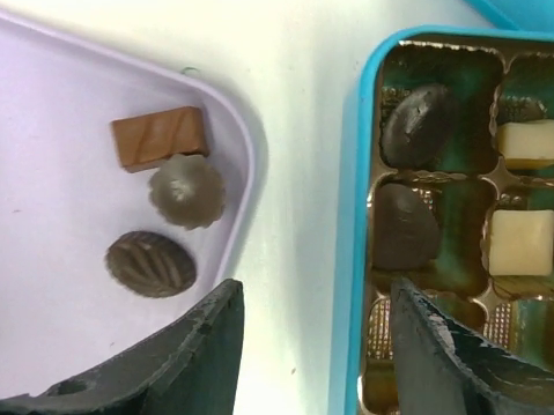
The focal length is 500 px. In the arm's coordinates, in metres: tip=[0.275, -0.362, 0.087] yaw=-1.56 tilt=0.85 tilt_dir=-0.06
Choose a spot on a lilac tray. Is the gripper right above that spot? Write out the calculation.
Lilac tray: pixel (56, 87)
Spot straight below the gripper: (304, 264)
Error right in the image ~ -0.102 m
Error up in the image ~ 0.074 m
Image right, in the arm's axes = (cos(yaw), sin(yaw)) = (cos(-1.56), sin(-1.56)) = (0.011, -1.000)
Image up, in the arm's axes = (-sin(yaw), cos(yaw)) = (1.000, 0.011)
Move = error right * image right + error up * image up = -0.102 * (0.011, -1.000) + 0.074 * (1.000, 0.011) = (0.073, 0.103) m
New position = tip + move = (0.275, -0.362) + (0.073, 0.103) = (0.348, -0.259) m
Length of the move = sqrt(0.073**2 + 0.103**2) = 0.126 m
Lined up (within 0.02 m)? 0.126 >= 0.02, so no
